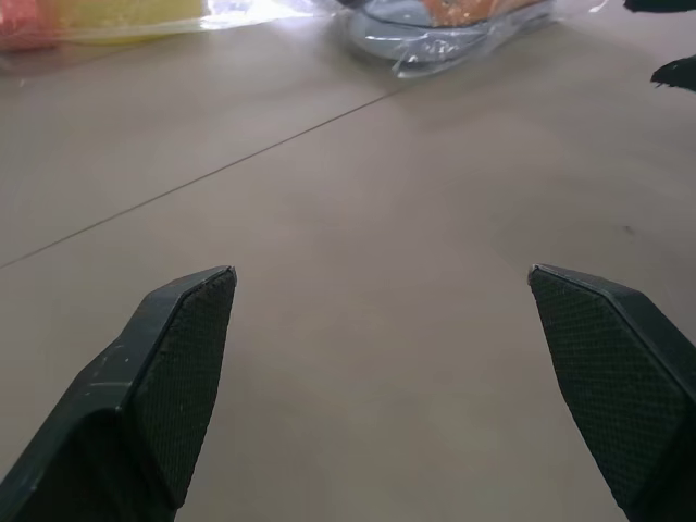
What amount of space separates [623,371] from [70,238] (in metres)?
0.265

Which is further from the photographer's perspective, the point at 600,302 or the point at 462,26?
the point at 462,26

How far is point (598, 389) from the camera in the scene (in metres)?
0.074

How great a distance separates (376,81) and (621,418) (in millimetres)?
357

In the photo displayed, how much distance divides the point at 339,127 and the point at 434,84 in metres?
0.111

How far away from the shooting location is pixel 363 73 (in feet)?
1.251

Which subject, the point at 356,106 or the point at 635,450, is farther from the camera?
the point at 356,106

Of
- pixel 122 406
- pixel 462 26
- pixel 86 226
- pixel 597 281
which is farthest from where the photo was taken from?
pixel 462 26

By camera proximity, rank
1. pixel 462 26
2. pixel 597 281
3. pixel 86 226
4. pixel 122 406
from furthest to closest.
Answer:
pixel 462 26 > pixel 86 226 > pixel 597 281 > pixel 122 406

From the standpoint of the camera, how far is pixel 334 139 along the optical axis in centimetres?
31.6

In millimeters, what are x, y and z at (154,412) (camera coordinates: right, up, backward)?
(-27, -21, -60)

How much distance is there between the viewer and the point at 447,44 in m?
0.329

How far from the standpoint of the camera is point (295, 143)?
0.311 meters

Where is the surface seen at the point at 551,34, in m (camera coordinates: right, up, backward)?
(0.216, 0.242, -0.448)

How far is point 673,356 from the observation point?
0.202ft

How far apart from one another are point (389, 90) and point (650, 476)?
35.3 cm

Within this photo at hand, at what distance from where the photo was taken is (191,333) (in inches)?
2.85

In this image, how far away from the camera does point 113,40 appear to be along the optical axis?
37.4 cm

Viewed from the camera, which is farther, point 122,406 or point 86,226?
point 86,226

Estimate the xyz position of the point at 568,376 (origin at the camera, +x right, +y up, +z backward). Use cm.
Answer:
(4.3, -2.3, -8.4)

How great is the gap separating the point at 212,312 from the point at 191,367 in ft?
0.048

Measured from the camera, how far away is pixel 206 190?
27.0 cm
